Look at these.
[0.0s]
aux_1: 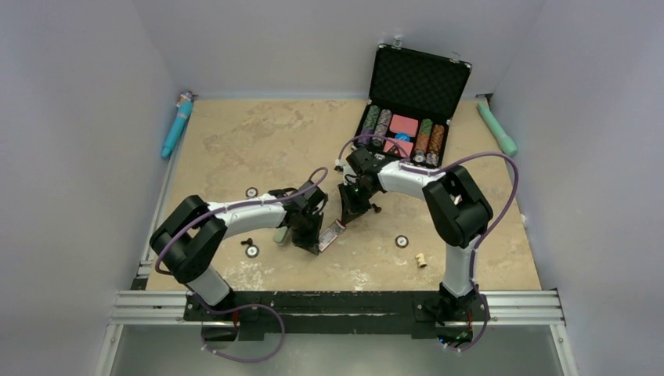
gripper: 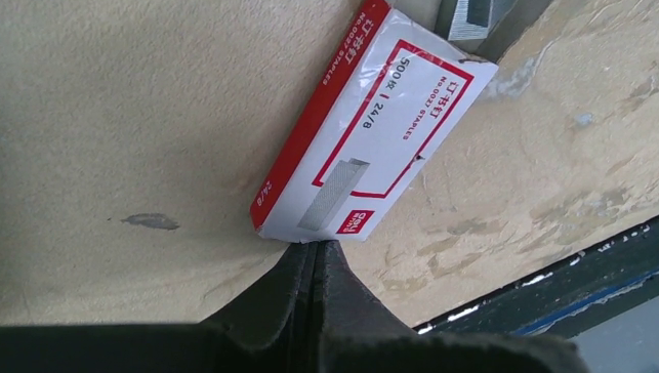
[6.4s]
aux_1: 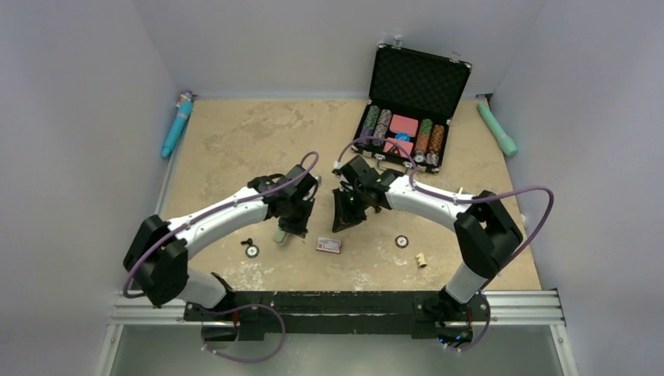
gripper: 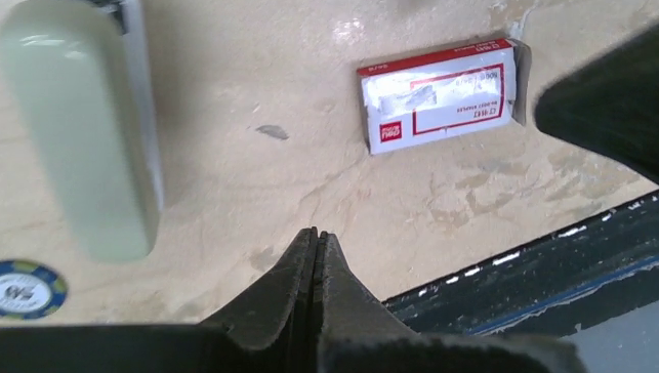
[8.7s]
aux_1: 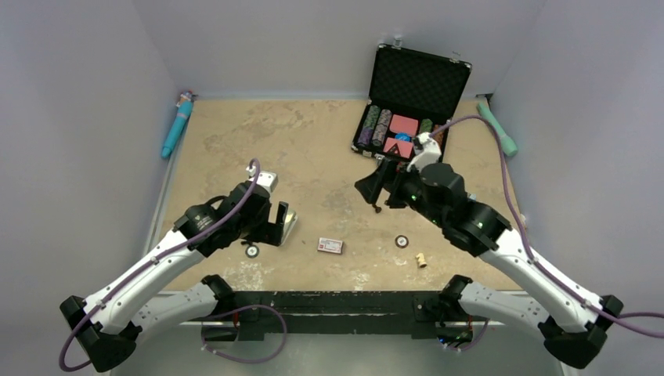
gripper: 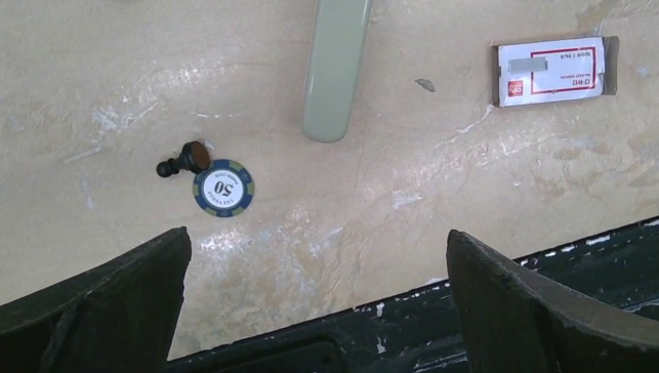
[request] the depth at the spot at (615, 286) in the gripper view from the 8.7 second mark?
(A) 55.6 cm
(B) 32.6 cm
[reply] B
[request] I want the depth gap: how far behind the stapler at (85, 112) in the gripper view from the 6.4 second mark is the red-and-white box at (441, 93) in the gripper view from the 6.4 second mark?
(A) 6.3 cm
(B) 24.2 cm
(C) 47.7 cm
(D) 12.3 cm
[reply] A
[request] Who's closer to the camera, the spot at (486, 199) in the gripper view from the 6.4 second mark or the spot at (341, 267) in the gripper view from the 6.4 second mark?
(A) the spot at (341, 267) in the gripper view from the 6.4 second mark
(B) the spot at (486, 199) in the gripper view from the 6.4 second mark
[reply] A
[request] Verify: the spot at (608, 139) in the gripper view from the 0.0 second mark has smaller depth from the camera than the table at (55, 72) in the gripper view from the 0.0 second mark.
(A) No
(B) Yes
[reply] A
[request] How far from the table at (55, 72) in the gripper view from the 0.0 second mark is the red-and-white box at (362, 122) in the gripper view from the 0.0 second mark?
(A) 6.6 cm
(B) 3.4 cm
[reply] A
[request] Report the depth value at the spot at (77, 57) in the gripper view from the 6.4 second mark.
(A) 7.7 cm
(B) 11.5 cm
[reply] B
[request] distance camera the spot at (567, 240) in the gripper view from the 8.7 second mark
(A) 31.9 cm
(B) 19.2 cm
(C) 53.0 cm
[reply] A
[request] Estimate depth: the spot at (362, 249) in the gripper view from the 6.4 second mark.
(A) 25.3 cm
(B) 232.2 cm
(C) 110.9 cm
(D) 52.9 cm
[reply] A
